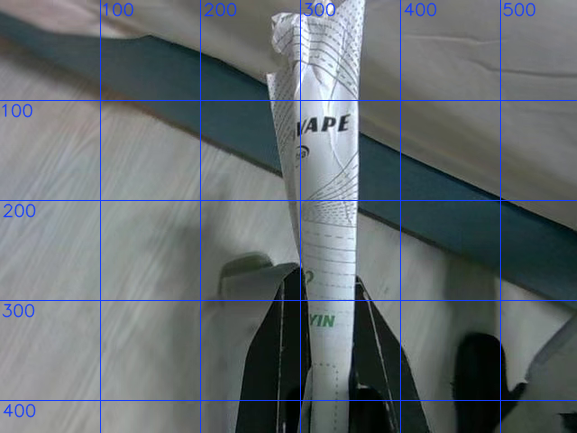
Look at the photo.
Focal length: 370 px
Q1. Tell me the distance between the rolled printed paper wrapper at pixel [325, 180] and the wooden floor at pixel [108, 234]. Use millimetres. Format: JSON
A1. {"answer_mm": 452}

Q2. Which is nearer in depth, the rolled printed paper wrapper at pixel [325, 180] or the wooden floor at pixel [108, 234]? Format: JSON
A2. {"answer": "rolled printed paper wrapper"}

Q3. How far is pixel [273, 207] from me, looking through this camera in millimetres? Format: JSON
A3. {"answer_mm": 496}

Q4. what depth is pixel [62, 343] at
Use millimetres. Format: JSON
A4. {"answer_mm": 426}

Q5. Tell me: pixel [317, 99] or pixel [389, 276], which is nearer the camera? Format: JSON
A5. {"answer": "pixel [317, 99]"}

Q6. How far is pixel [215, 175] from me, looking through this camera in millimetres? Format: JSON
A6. {"answer_mm": 493}

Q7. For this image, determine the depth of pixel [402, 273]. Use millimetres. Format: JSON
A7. {"answer_mm": 528}

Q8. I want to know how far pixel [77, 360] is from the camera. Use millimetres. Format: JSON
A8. {"answer_mm": 425}

